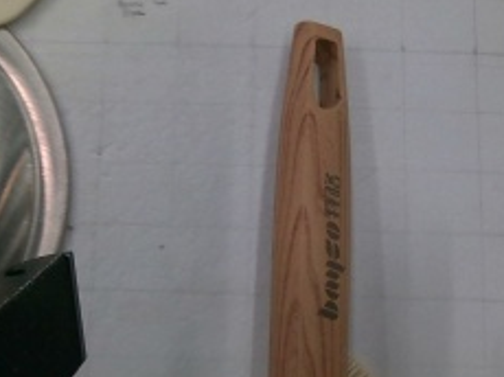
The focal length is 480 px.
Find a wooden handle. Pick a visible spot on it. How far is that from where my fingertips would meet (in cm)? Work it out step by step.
Where the fingertips would meet: pixel (304, 272), depth ≈ 11.2 cm
Wooden handle: pixel (310, 288), depth ≈ 12.1 cm
Ahead = object depth − fingertip depth = 12.1 − 11.2 = 0.9 cm
Right of the fingertips ≈ 0.2 cm
Down from the fingertips ≈ 0.5 cm
Total distance = √(ahead² + right² + down²) = √(0.9² + 0.2² + 0.5²) = 1.0 cm
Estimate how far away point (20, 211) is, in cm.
14.1
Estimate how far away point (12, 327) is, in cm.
7.3
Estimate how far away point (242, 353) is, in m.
0.141
